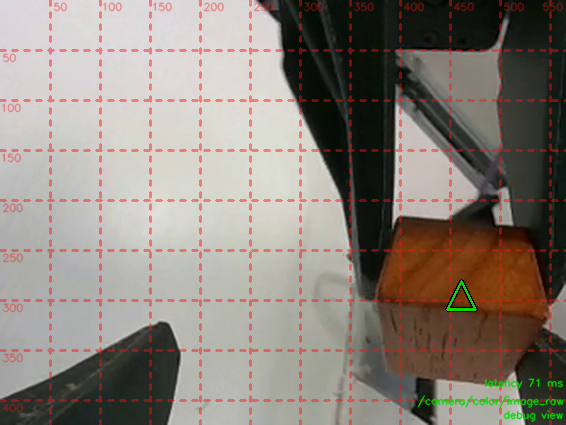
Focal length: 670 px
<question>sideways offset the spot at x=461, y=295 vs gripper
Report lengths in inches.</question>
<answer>0.9 right</answer>
